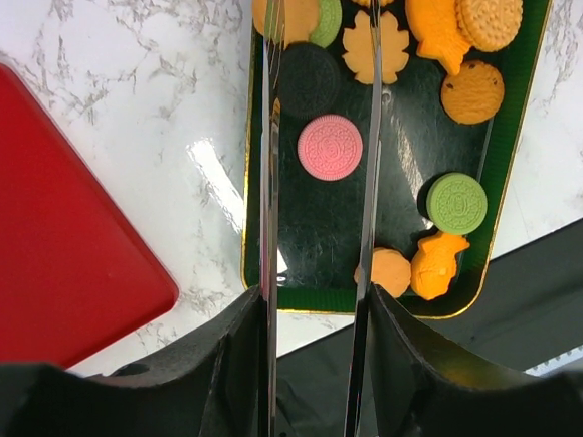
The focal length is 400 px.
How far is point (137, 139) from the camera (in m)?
0.268
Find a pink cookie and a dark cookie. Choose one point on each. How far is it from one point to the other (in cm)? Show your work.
Pink cookie: at (330, 146), depth ~ 27.0 cm
Dark cookie: at (308, 78), depth ~ 24.6 cm
Gap in the image plane ~ 3.9 cm
Depth gap = 27.0 - 24.6 = 2.4 cm
Total distance = sqrt(gap in the image plane**2 + depth gap**2) = sqrt(3.9**2 + 2.4**2) = 4.6 cm
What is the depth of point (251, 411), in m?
0.116
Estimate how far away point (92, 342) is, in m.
0.312
